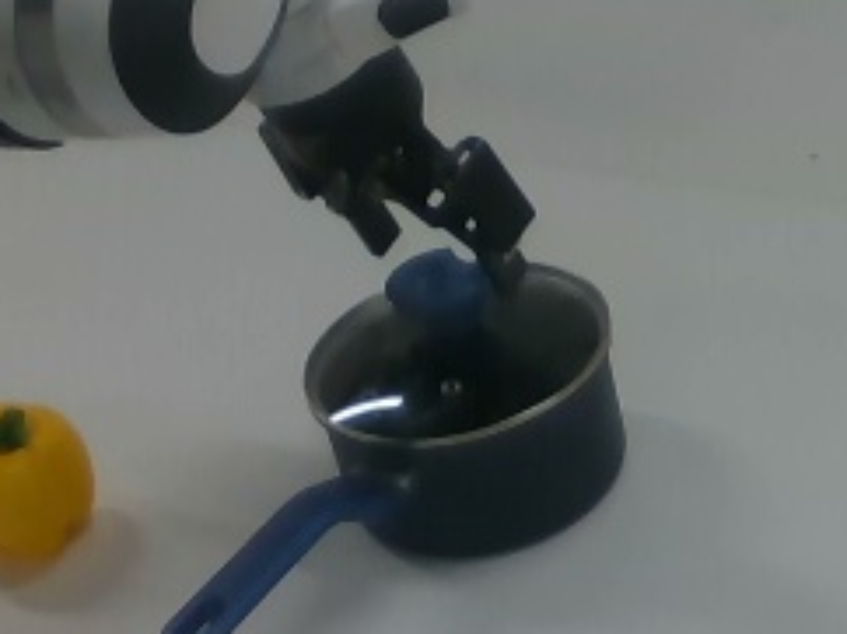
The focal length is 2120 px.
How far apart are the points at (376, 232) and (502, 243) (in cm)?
12.4
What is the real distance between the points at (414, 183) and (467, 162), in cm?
3.9
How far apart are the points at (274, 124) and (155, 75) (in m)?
0.169
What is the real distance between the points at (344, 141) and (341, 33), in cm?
6.7
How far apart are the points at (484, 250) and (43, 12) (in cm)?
28.7
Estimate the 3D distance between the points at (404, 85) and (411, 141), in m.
0.028
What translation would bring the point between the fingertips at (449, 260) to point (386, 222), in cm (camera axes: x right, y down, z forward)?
-3.7, -2.1, 1.8
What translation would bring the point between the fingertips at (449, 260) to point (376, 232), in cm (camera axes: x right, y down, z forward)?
-4.2, -1.6, 1.3
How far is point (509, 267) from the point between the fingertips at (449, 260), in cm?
5.9
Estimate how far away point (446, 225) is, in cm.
107.6
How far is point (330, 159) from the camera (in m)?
1.033
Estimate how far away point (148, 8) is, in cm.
85.1
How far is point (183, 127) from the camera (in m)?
0.886
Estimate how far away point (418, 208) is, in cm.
106.9
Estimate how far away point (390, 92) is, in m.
1.027
